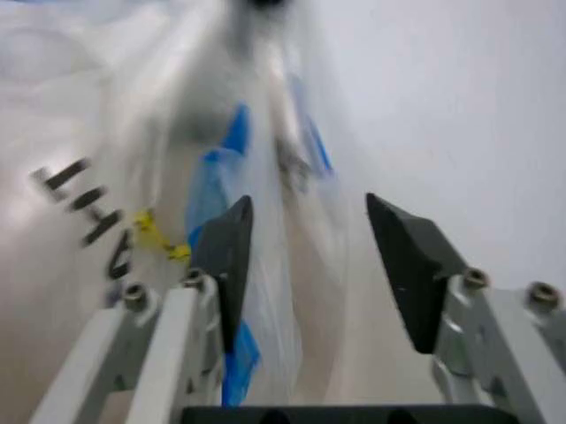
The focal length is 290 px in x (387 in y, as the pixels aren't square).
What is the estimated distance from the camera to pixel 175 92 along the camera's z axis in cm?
33.4

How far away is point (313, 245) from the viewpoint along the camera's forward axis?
310 mm

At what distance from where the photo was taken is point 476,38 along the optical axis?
0.265 metres

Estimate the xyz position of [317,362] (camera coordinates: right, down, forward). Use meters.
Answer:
(0.045, 0.130, 0.338)

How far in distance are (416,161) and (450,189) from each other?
0.042 meters

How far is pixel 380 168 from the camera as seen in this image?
32.6cm

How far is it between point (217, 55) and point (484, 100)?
0.282m

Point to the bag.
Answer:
(222, 185)

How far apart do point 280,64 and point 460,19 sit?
174 mm

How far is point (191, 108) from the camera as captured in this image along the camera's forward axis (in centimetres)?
34.8

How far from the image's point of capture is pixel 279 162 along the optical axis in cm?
31.9

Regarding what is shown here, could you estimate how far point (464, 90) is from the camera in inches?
11.00

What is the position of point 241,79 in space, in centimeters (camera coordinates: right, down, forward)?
(-4.4, -12.0, 33.6)

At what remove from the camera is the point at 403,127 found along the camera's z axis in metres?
0.307

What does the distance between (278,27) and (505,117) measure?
0.768 ft
